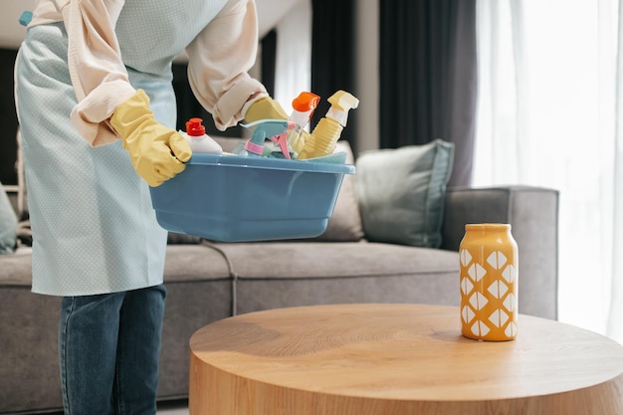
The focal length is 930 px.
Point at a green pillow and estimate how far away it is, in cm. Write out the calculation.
Position in the image: (404, 193)
Endpoints: (387, 242), (421, 145)
Size in the image = sqrt((421 - 387)^2 + (242 - 145)^2) = 103 px
Real size: about 40.4 cm
Depth = focal length * real size / size in the image = 930 * 40.4 / 103 = 364.8 cm
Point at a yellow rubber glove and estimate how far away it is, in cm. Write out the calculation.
Position in the image: (149, 140)
Endpoints: (123, 102), (173, 175)
Size in the image = sqrt((173 - 123)^2 + (175 - 102)^2) = 88 px
Real size: about 16.6 cm
Depth = focal length * real size / size in the image = 930 * 16.6 / 88 = 175.4 cm
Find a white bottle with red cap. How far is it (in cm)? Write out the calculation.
Position in the image: (200, 138)
Endpoints: (186, 121), (215, 153)
Size in the image = sqrt((215 - 186)^2 + (153 - 121)^2) = 43 px
Real size: about 8.4 cm
Depth = focal length * real size / size in the image = 930 * 8.4 / 43 = 181.7 cm
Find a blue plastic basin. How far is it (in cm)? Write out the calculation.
Position in the image: (250, 198)
Endpoints: (152, 202), (337, 192)
Size in the image = sqrt((337 - 152)^2 + (202 - 192)^2) = 185 px
Real size: about 35.3 cm
Depth = focal length * real size / size in the image = 930 * 35.3 / 185 = 177.5 cm
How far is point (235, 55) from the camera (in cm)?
231.8
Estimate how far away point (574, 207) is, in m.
3.541
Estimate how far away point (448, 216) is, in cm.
359.2
